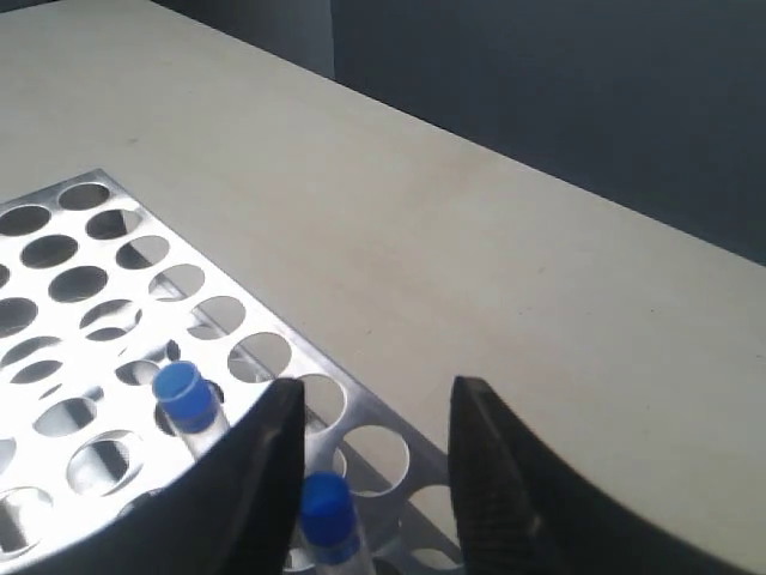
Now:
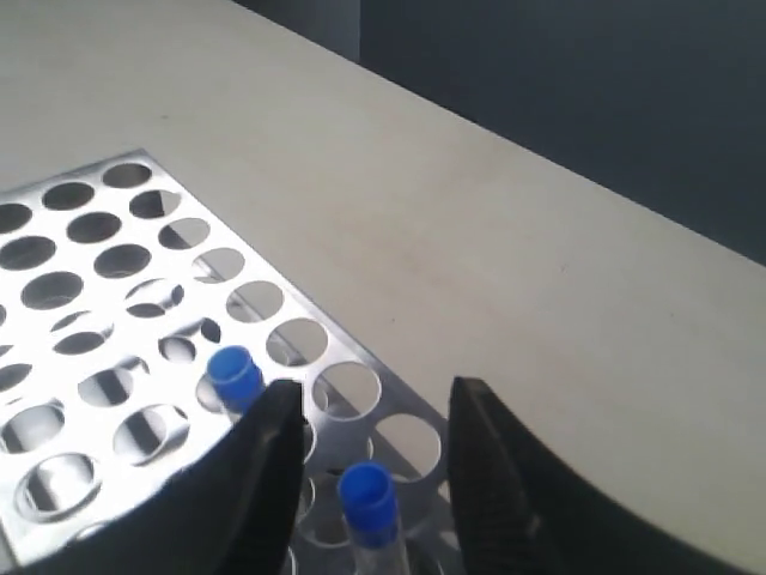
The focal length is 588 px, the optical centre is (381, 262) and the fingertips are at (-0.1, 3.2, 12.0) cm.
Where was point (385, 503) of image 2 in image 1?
[346, 516]
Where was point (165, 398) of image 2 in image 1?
[120, 423]
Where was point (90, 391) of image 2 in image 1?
[43, 420]
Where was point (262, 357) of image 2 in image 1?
[223, 374]
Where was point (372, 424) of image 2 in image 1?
[340, 436]
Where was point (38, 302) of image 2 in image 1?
out of view
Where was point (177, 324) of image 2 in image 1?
[140, 346]
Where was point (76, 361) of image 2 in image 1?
[27, 389]
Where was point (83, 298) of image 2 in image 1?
[36, 324]
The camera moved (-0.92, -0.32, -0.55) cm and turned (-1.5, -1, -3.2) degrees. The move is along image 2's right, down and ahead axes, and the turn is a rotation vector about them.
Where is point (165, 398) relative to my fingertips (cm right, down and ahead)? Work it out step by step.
Same point in image 1: (120, 423)
Lens distortion: small
With the camera's turn undone = (120, 423) rotated by (1.5, 1, 3.2) degrees = (126, 391)
Shift in x = 126 − 165 = -39 px
Pixels from centre = 126 − 381 = -255 px
Depth = (focal length × move right − pixels from centre × move ahead) / shift = (588 × (-0.92) − (-255) × (-0.55)) / (-39) = (-540.96 − 140.25) / (-39) = -681.21 / (-39) = 17.5 cm
Right of the camera = (x − centre x) × depth / focal length = (165 − 381) × 17.5 / 588 = -6.4 cm
Down from the camera = (y − centre y) × depth / focal length = (398 − 262) × 17.5 / 588 = 4.0 cm
Offset = (right, down, depth) − fingertips = (-6.4, 4.0, 17.5) − (-0.1, 3.2, 12.0) = (-6.3, 0.8, 5.5) cm
Between the fingers? no
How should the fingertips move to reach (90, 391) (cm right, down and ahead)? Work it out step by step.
Same point in image 1: (43, 420)
Lens distortion: small
With the camera's turn undone = (43, 420) rotated by (1.5, 1, 3.2) degrees = (51, 384)
Shift in x = 51 − 90 = -39 px
Pixels from centre = 51 − 381 = -330 px
Depth = (focal length × move right − pixels from centre × move ahead) / shift = (588 × (-0.92) − (-330) × (-0.55)) / (-39) = (-540.96 − 181.5) / (-39) = -722.46 / (-39) = 18.5 cm
Right of the camera ≈ -9.0 cm
Down from the camera ≈ 4.0 cm
Offset = (right, down, depth) − fingertips = (-9.0, 4.0, 18.5) − (-0.1, 3.2, 12.0) = (-8.9, 0.8, 6.5) cm
Between the fingers? no
